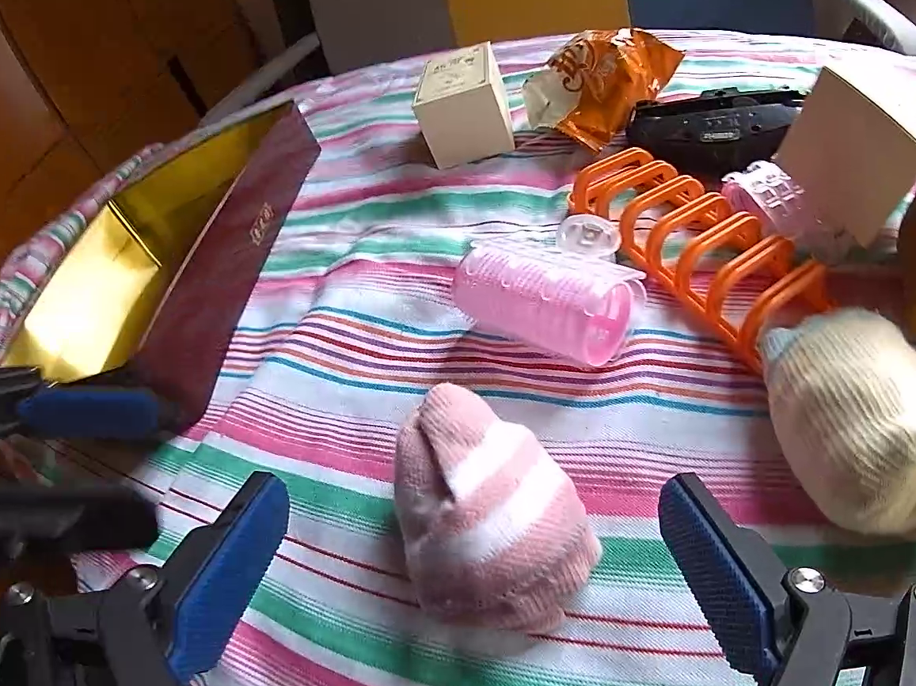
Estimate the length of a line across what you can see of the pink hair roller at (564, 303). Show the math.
True span ≈ 6.8 cm
Edges: (456, 267), (630, 325)
Span in the image = sqrt((630 - 456)^2 + (325 - 267)^2) = 183 px
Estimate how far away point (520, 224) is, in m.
0.243
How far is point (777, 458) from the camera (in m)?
0.131
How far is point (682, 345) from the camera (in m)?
0.167
